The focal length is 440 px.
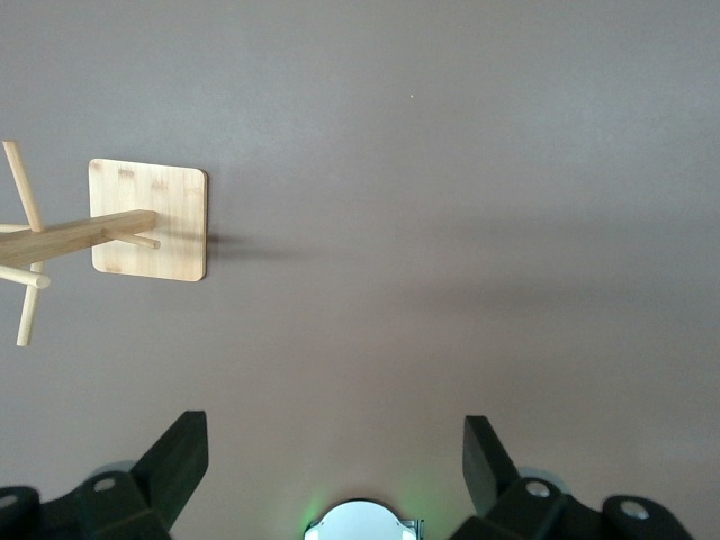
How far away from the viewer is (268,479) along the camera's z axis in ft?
2.353

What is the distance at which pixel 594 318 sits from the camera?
0.647 meters

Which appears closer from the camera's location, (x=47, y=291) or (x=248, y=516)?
(x=47, y=291)

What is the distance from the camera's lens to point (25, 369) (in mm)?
677

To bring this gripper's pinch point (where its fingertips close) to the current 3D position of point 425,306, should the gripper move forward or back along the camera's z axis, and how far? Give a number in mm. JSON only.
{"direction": "forward", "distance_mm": 481}

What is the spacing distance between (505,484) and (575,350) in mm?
617

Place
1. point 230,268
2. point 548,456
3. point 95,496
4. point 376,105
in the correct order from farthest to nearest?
point 548,456
point 230,268
point 376,105
point 95,496

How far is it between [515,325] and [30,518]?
0.629 metres

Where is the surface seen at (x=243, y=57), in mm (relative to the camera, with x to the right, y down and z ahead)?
(-158, -286, 570)

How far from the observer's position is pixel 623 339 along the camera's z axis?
0.654 metres

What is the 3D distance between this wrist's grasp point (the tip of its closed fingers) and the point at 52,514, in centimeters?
8.8

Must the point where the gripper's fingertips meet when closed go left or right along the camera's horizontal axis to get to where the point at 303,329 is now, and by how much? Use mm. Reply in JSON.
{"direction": "left", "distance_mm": 80}

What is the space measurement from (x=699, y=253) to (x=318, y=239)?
0.548 meters

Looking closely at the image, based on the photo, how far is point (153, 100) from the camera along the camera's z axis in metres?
0.583

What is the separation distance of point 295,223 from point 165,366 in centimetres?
30.5

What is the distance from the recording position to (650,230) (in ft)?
2.021

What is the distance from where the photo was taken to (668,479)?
27.92 inches

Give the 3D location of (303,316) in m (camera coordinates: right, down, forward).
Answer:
(-0.090, 0.062, 0.651)

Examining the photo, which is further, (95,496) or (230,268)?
(230,268)

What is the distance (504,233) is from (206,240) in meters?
0.427

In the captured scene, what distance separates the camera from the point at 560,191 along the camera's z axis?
23.83 inches

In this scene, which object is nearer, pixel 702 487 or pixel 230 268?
pixel 230 268

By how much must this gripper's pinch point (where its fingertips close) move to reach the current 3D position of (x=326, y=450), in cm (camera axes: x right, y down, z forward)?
(-4.9, 22.2, 53.9)

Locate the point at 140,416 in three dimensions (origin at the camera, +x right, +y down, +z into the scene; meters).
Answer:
(-0.358, 0.227, 0.693)

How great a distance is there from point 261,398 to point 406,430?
0.771ft

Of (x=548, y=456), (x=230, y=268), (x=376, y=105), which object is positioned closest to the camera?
(x=376, y=105)

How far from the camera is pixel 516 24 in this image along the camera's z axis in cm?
55.7
